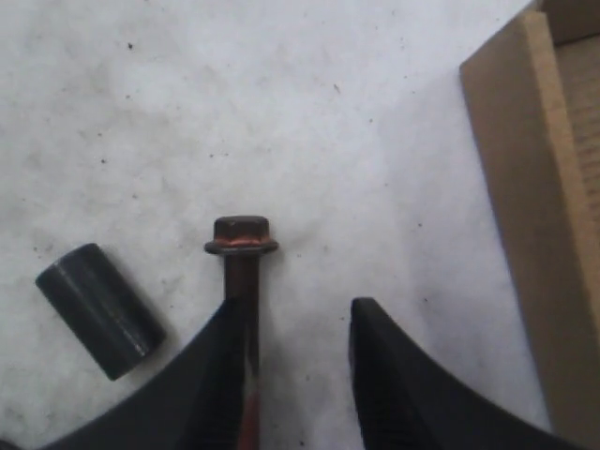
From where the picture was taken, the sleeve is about 11.8cm away.
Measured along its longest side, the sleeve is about 3.4cm.
